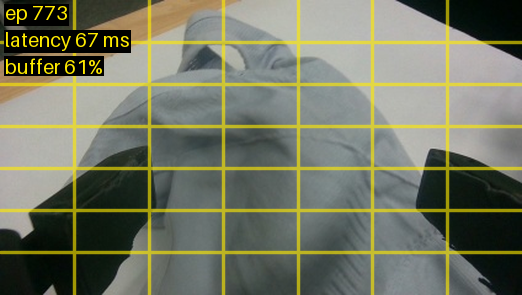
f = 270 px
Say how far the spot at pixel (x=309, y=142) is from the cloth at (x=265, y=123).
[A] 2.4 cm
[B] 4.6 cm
[A] 2.4 cm
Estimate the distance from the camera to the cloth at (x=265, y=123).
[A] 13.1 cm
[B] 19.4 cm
[A] 13.1 cm
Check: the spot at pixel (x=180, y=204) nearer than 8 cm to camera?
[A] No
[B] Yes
[A] No
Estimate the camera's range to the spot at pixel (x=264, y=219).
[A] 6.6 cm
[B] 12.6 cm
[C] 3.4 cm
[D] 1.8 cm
[B] 12.6 cm
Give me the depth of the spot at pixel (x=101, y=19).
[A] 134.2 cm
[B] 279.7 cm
[A] 134.2 cm
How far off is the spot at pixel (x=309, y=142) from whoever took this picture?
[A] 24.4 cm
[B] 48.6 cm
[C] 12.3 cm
[C] 12.3 cm
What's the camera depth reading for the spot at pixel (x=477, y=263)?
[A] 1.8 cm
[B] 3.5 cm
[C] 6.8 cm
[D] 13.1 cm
[C] 6.8 cm
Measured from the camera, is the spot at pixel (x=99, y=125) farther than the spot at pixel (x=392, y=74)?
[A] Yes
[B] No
[B] No
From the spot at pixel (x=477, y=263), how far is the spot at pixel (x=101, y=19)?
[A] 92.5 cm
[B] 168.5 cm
[B] 168.5 cm
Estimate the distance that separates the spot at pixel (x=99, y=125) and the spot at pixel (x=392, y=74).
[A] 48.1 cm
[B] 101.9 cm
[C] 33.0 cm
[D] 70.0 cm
[C] 33.0 cm
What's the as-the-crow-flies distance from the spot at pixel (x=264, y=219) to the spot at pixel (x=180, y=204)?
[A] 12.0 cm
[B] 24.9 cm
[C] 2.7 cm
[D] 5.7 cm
[D] 5.7 cm
